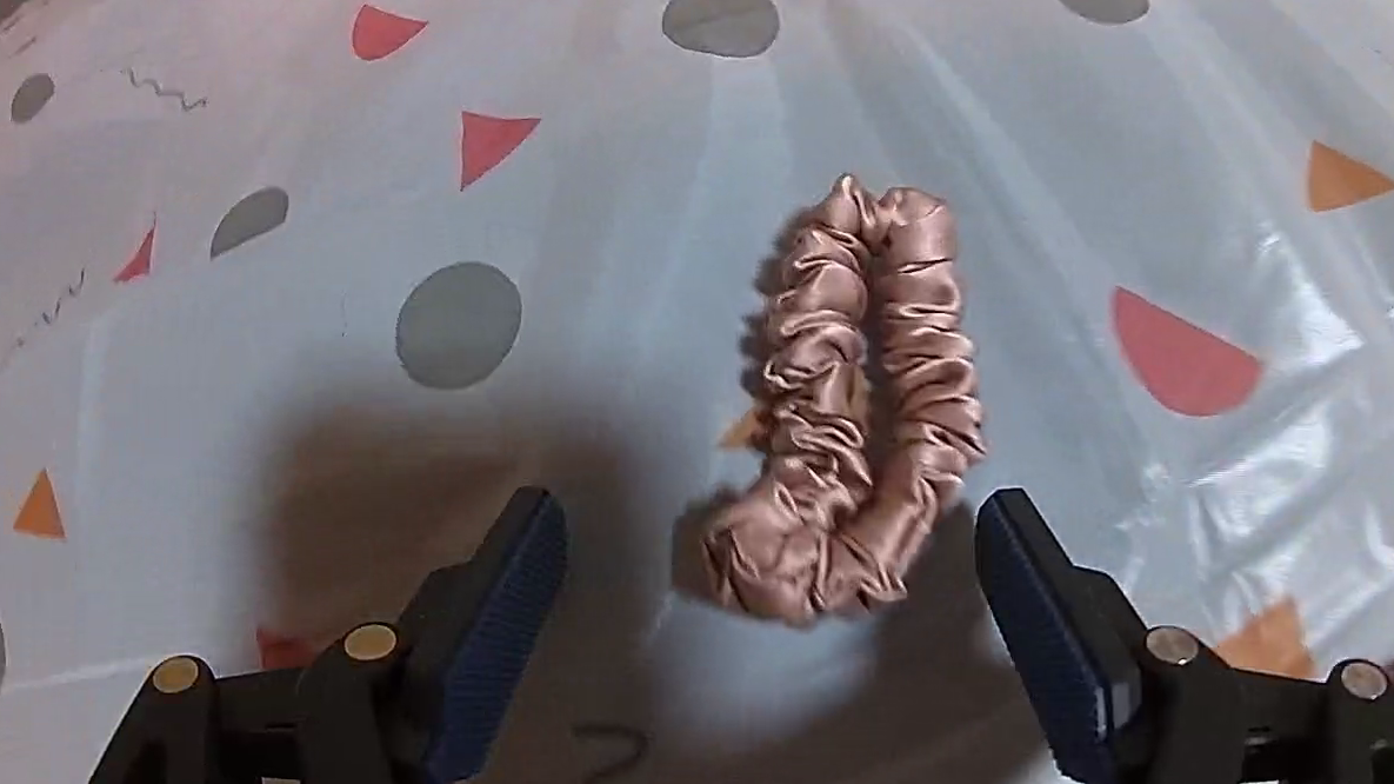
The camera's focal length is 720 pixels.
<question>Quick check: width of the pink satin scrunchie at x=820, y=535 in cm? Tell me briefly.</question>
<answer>The true width of the pink satin scrunchie at x=820, y=535 is 4.1 cm.</answer>
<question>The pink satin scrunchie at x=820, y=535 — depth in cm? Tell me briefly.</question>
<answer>The z-distance from the camera to the pink satin scrunchie at x=820, y=535 is 11.2 cm.</answer>
